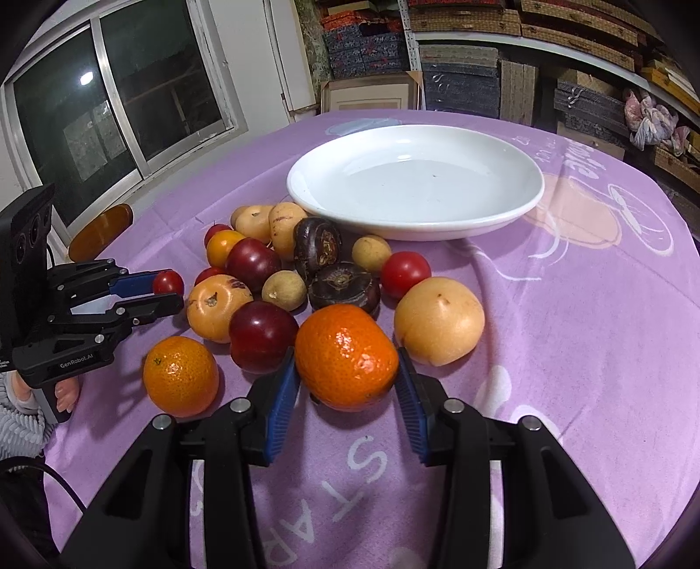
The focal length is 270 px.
Not the pixel distance, the real one: how far is the mandarin @ 346,357 from the white plate @ 521,206? I need it in metres.
0.161 m
Not the pixel distance, the real one: how far is point 404,292 from point 441,246? I need it in metres.
0.070 m
Not the pixel distance, the real one: how far is point 538,336 from point 436,475? I need it in metres.
0.099 m
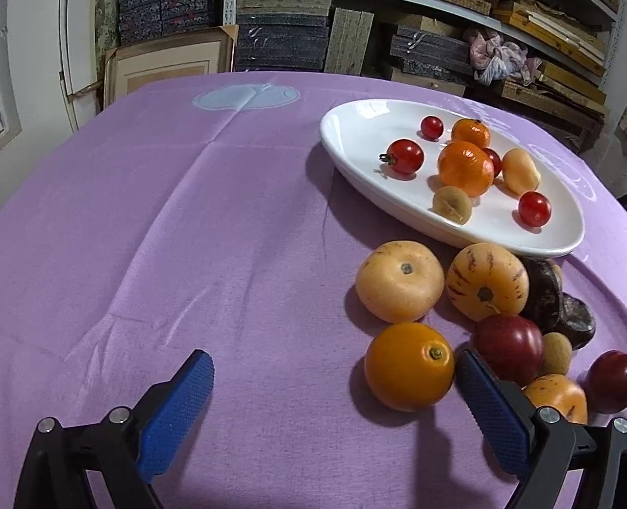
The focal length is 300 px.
Not the pixel distance, the real one: how far is the orange fruit @ 408,367 from the purple tablecloth @ 163,227? I need it in metres.
0.178 m
Not the pixel distance, the real one: how far is point 258,453 from the white oval plate @ 363,129? I need it in metres.
0.288 m
Not the pixel distance, the real one: how far is point 110,204 from point 208,145? I need it in metres.
0.118 m
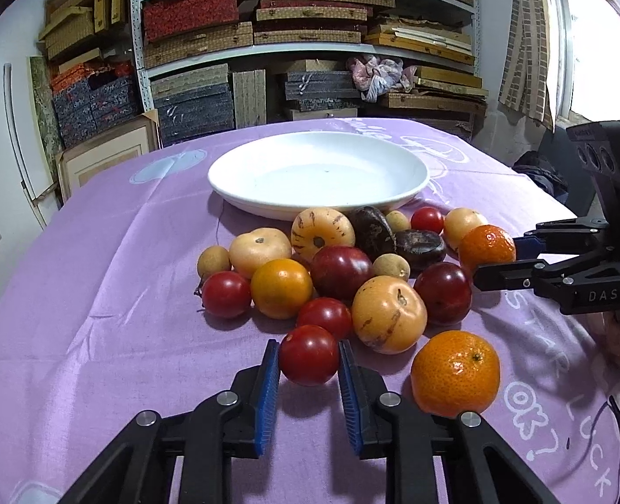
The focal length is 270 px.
Not the pixel distance, the real one: how far is point 215,82 from point 390,176? I need it in metres.
1.224 m
Not the pixel distance, the real one: how far is the purple cloth @ 88,332 from the small red tomato @ 308,354? I need it in metres.
0.190 m
Not the pixel distance, the real one: how far is point 361,64 from point 531,336? I need it in metres.
1.504 m
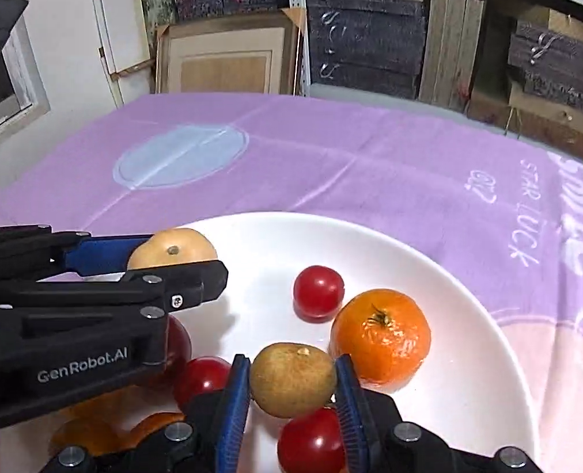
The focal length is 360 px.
Not the pixel distance, the real one: how far is point 381,176 from the cherry tomato @ 318,292? I need it in metres.
0.175 m
Not the pixel distance, the real one: how far is the small yellowish fruit @ 294,380 from point 17,141? I need it in metres.
1.361 m
Not the pixel distance, the real one: how far is the red tomato @ 311,446 from the white plate @ 469,360? I need it in metres.
0.087 m
